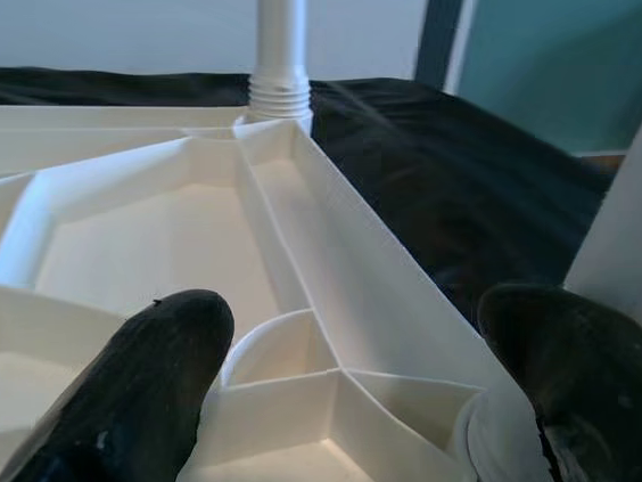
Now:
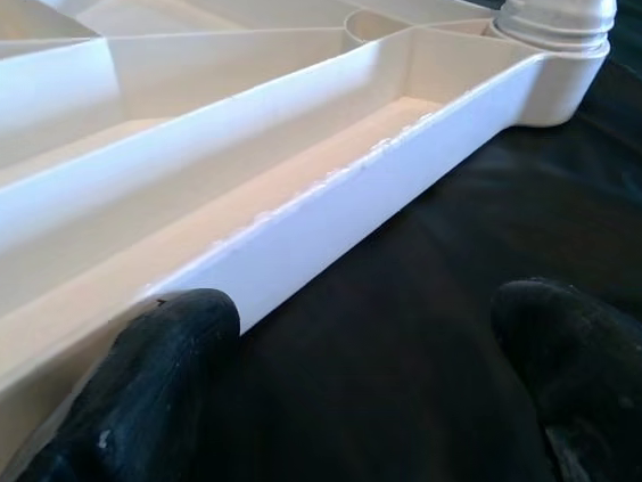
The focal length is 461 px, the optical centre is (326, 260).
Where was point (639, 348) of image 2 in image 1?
on the gripper
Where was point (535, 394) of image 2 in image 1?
on the gripper
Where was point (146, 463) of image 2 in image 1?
on the gripper
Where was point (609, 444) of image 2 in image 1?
on the gripper
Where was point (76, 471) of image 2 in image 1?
on the gripper
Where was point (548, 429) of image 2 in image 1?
on the gripper
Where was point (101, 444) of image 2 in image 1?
on the gripper
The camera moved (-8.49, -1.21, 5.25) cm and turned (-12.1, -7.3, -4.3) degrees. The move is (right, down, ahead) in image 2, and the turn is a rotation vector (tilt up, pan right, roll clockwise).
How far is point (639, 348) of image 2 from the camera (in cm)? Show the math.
Same point in image 1: it moves with the camera, so can't triangulate
Depth by eye ≈ 6.5 cm
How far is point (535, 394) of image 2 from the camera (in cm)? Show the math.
Same point in image 1: it moves with the camera, so can't triangulate
Depth by eye ≈ 8.3 cm
